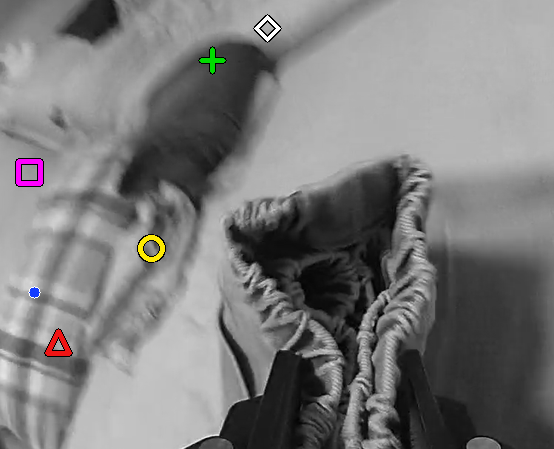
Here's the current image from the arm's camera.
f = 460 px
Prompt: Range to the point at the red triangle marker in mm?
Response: 653

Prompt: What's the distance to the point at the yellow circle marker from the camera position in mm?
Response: 509

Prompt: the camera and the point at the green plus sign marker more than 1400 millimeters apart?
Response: No.

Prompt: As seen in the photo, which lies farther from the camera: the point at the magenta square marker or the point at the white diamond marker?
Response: point at the magenta square marker

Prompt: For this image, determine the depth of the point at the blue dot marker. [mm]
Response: 673

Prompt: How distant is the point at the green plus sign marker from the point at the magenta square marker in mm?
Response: 706

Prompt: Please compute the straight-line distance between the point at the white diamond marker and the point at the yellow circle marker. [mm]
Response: 341

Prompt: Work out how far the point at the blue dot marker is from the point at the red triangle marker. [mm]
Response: 92

